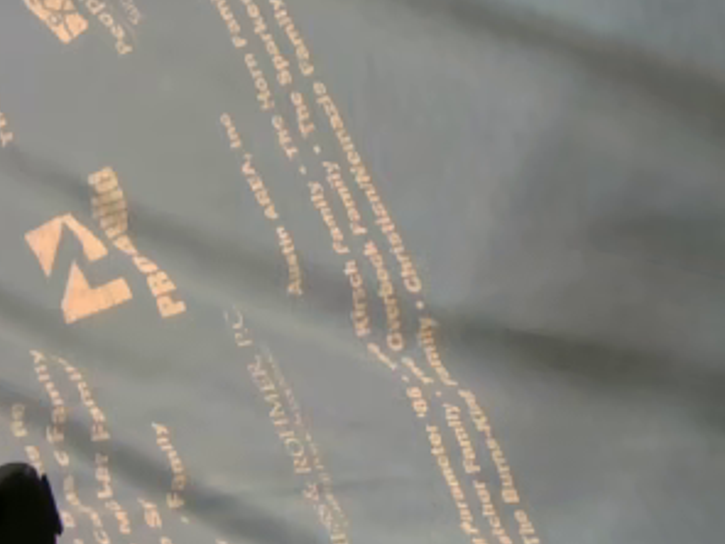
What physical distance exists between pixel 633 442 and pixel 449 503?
62mm

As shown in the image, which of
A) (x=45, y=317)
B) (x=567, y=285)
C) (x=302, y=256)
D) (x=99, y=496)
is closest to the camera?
(x=567, y=285)

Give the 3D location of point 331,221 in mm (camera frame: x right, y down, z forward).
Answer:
(-8, -14, 220)

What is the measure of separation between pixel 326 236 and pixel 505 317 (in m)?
0.055

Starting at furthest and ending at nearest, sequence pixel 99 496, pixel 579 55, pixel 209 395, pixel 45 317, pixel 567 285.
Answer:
pixel 99 496 > pixel 45 317 > pixel 209 395 > pixel 567 285 > pixel 579 55

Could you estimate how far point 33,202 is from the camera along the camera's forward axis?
0.292 meters

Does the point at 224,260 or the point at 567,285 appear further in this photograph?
the point at 224,260

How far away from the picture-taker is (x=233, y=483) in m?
0.282

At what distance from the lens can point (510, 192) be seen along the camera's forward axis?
18.7cm

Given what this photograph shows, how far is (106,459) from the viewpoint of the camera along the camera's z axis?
12.65 inches

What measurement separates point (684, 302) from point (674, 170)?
0.099ft

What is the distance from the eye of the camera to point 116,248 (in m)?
0.275

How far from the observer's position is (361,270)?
22.0 cm

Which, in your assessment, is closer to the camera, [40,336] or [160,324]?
[160,324]

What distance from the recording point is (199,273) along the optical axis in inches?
10.06

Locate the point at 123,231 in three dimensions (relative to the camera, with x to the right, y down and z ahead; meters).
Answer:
(-0.078, -0.014, 0.269)

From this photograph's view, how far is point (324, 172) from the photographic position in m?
0.215

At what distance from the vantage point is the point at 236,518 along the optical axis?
28.8 centimetres

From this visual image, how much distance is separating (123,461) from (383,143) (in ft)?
0.596

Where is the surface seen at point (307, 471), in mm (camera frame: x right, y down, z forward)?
(-17, 63, 260)

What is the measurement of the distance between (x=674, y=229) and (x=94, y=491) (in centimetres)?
25.9

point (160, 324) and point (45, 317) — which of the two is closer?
point (160, 324)

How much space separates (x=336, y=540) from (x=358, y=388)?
0.195 ft
